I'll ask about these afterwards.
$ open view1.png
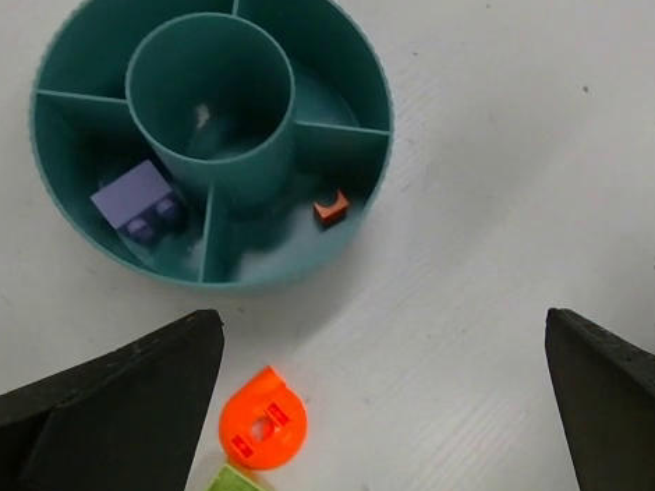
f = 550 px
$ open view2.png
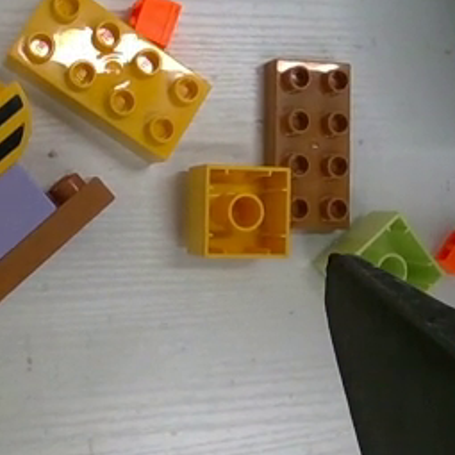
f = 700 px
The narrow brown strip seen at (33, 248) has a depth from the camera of 8 inches.
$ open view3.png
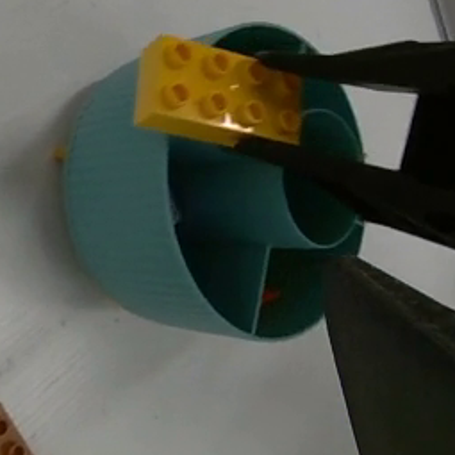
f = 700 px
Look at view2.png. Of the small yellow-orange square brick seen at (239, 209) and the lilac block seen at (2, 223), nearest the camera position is the lilac block.
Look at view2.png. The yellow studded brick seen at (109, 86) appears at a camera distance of 9 inches.
